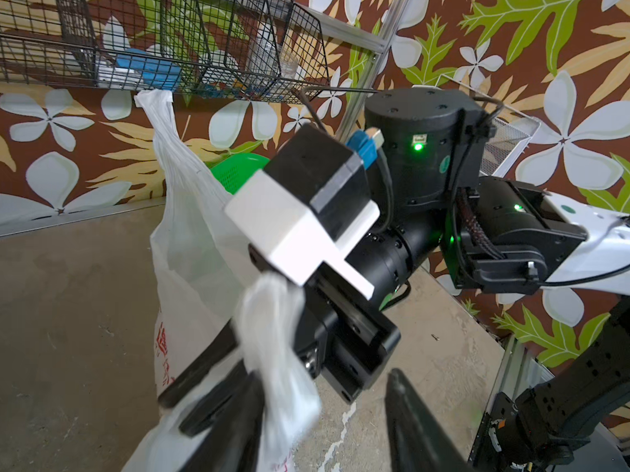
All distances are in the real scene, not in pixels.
distance the spot at (215,111) to the spot at (420,135) ... 54.8 centimeters
the spot at (215,111) camera range ... 59.5 centimeters
camera-to-spot at (420,135) distance ... 15.8 centimeters
the spot at (103,359) camera range ... 39.4 centimeters
closer: the spot at (22,181) or the spot at (305,30) ... the spot at (22,181)
depth to the spot at (506,12) ... 56.8 centimeters
